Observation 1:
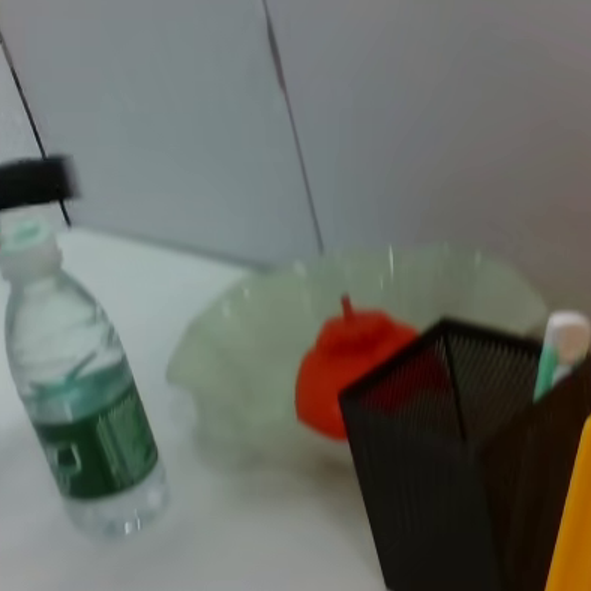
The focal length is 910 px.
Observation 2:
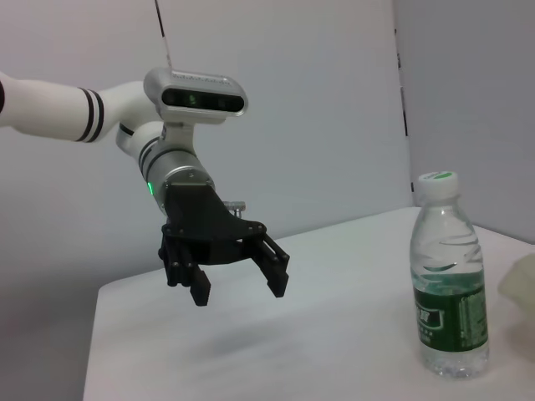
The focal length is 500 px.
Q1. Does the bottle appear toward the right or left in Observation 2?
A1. right

